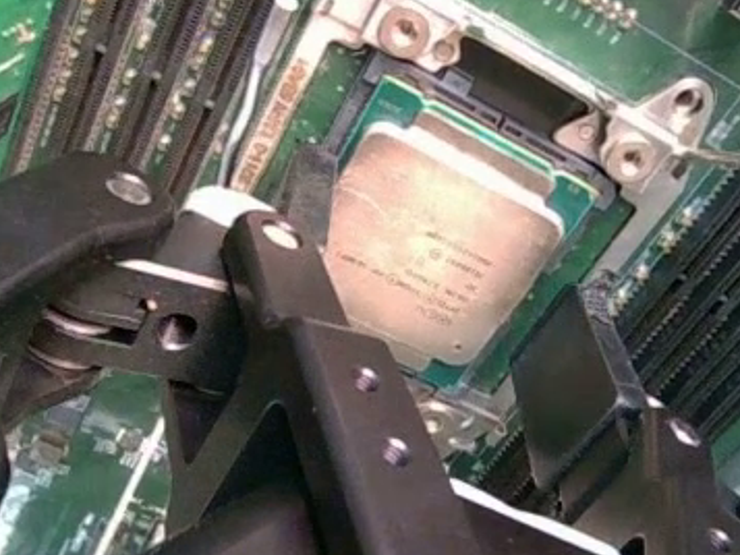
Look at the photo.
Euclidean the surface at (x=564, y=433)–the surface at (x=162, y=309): 65 millimetres.
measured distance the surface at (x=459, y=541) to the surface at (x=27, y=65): 110 millimetres.
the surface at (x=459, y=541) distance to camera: 69 millimetres.
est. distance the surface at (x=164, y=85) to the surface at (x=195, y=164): 16 millimetres.
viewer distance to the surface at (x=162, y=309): 104 millimetres.
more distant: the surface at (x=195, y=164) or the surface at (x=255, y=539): The surface at (x=195, y=164).
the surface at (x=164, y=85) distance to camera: 144 millimetres.
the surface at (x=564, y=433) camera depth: 128 millimetres.
